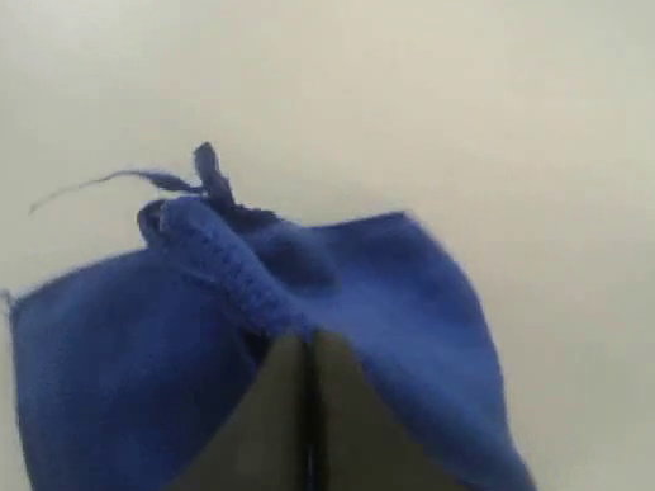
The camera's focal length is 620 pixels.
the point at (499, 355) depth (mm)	291
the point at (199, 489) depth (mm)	70
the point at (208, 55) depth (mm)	299
